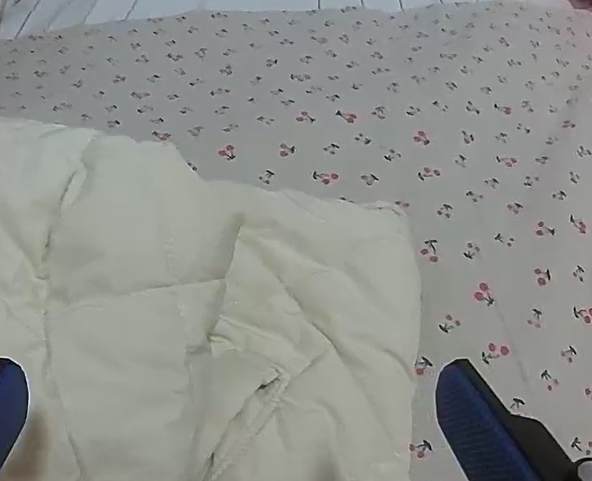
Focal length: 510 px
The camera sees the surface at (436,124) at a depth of 41.3 centimetres.
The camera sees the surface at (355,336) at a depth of 23.4 centimetres.
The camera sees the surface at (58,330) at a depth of 15.3 centimetres.
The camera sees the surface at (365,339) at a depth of 23.3 centimetres.
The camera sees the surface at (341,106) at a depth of 42.9 centimetres.
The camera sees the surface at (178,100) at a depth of 44.4 centimetres.
